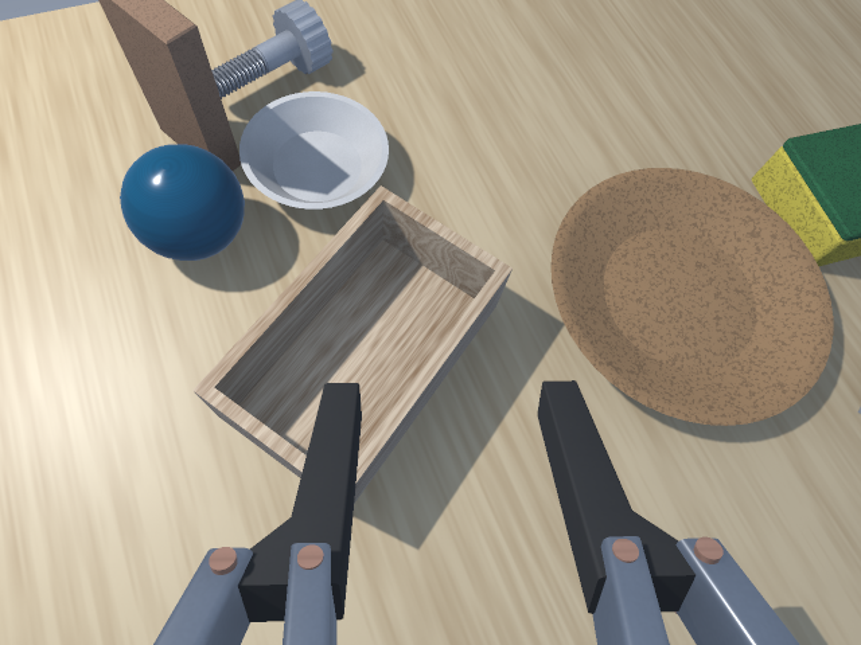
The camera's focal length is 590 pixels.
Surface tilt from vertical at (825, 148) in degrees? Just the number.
90

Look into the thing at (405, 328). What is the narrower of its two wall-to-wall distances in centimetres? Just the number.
6.5

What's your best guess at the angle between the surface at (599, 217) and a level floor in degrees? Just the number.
26

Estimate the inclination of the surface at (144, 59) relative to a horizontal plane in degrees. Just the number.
90

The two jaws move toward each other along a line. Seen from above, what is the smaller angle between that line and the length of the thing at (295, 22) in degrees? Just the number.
41

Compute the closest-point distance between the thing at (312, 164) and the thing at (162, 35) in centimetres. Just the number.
0.3

